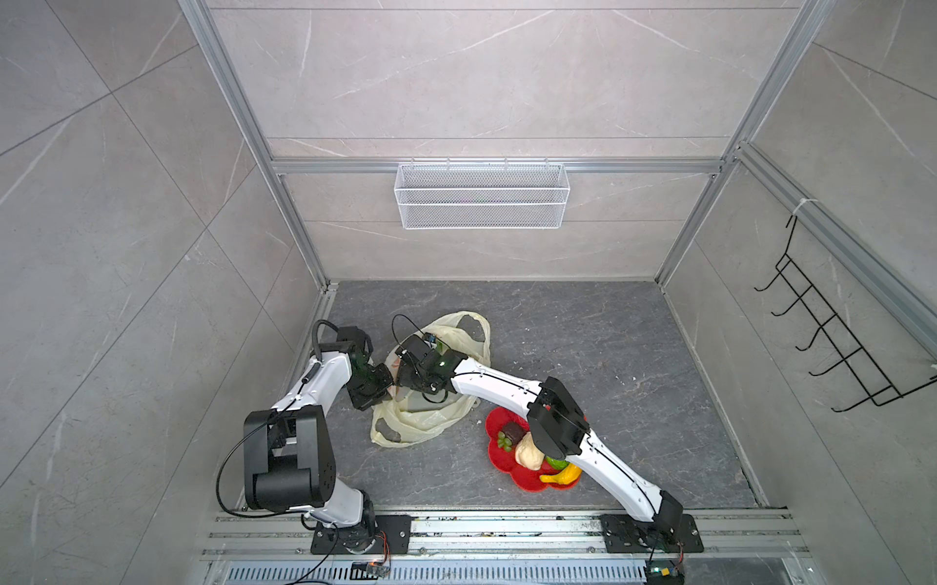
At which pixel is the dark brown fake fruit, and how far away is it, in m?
(515, 430), 0.840 m
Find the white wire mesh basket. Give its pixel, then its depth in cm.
(424, 201), 95.2 cm
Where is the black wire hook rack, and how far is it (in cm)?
(877, 390), 59.7 cm
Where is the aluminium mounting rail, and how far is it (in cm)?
(232, 533), 76.5 cm
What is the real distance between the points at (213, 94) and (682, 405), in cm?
133.2
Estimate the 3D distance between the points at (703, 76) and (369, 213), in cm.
90.1
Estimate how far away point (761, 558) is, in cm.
72.9
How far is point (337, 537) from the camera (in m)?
0.687
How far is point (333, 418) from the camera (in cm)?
92.9
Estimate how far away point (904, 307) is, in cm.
54.4
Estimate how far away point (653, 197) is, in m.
1.024
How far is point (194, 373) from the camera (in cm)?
72.1
